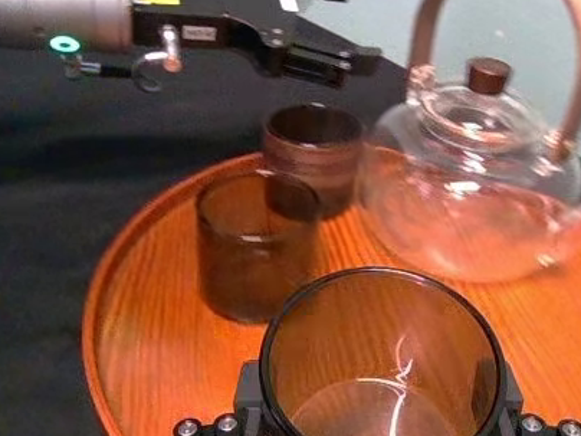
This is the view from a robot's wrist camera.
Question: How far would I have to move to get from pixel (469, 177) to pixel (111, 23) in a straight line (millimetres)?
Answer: 221

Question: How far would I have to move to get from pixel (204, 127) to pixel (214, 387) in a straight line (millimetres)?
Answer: 290

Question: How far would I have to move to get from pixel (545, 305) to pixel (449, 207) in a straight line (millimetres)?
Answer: 87

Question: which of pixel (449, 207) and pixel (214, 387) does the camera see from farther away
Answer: pixel (449, 207)

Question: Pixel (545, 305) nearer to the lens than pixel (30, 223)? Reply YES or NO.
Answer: YES

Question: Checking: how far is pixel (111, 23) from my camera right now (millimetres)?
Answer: 328

